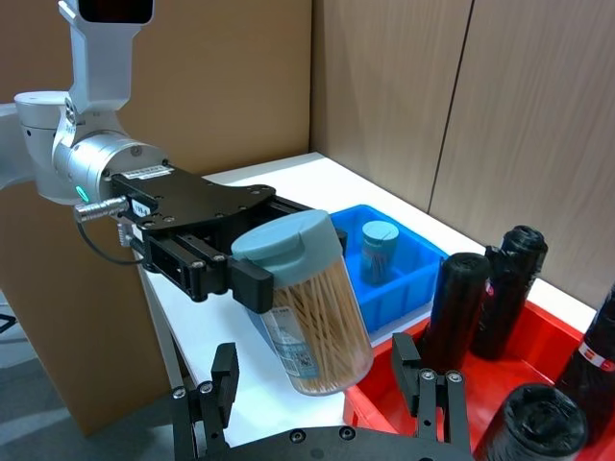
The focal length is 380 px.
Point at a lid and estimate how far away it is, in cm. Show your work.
Position in the image: (295, 245)
Edges: (254, 263), (335, 233)
Size in pixels = √((335 − 254)² + (263 − 233)²) = 86 px
Real size ≈ 3.8 cm
Distance = focal length × real size / size in pixels = 380 × 3.8 / 86 = 16.8 cm
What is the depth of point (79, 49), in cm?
22.3
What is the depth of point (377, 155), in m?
0.784
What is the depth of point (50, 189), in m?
0.297
